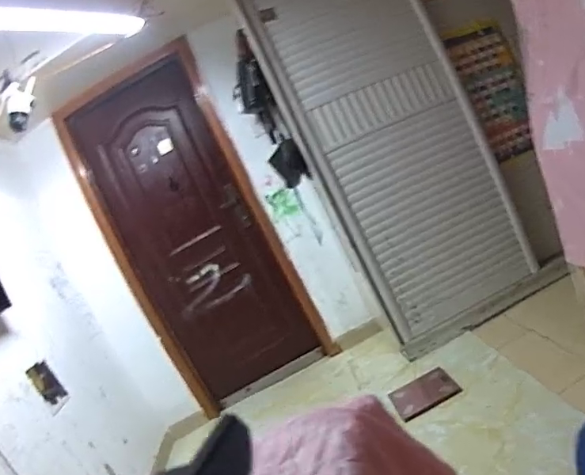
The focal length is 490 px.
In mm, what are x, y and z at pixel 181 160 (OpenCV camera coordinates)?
(-652, -450, 2765)

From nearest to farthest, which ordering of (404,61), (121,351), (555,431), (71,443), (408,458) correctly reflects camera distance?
1. (408,458)
2. (555,431)
3. (71,443)
4. (404,61)
5. (121,351)

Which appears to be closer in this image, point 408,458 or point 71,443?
point 408,458

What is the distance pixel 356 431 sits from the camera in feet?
1.245

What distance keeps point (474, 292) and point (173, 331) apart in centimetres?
171.0

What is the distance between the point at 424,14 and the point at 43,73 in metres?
1.809

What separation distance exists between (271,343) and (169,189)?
3.514 feet

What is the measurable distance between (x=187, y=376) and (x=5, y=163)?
1.642 m

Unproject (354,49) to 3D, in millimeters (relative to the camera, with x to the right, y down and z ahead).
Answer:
(238, -846, 2070)

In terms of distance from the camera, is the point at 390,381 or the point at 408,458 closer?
the point at 408,458

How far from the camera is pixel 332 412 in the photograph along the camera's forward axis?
0.418m

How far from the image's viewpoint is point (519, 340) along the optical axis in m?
1.814

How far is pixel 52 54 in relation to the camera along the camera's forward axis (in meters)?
1.974

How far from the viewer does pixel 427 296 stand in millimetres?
2166

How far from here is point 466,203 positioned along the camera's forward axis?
2.131 m

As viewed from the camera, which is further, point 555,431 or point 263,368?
point 263,368

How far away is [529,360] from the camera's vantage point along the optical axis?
5.363 feet

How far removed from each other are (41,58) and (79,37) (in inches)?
8.09

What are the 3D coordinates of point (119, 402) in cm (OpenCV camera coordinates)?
(-99.1, 85.3, 247.1)

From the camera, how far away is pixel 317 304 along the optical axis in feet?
9.148

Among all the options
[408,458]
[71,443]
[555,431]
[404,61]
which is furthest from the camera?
[404,61]

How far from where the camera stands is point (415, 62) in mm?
2078

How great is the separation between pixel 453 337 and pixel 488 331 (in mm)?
184
